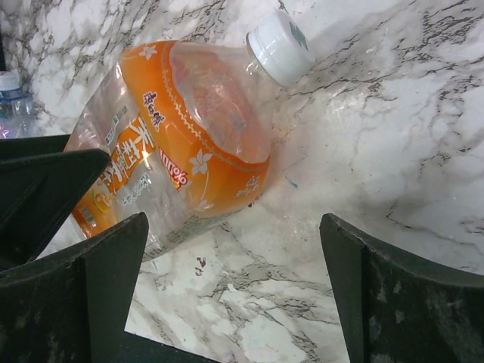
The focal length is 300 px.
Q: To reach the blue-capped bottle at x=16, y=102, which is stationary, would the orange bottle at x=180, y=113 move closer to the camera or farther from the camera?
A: Farther.
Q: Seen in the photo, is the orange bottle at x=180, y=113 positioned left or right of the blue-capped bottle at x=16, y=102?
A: Right.
